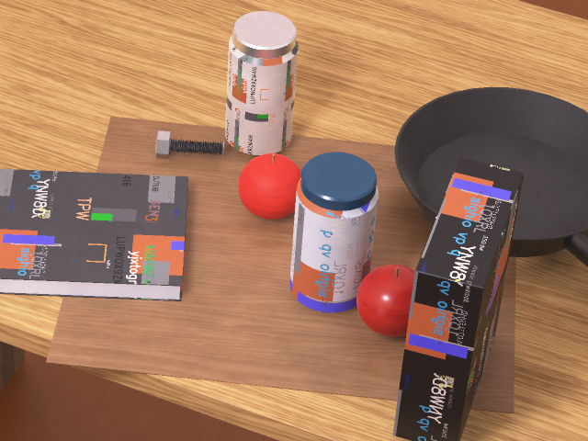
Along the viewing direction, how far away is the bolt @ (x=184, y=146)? 2.01 m
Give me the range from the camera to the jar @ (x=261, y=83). 1.96 m
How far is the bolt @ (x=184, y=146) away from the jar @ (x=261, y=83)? 0.11 m
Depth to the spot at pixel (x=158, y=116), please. 2.08 m
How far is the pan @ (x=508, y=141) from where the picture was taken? 2.07 m
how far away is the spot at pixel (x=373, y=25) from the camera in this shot 2.22 m
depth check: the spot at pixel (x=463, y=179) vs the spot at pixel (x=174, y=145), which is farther The spot at pixel (x=174, y=145)
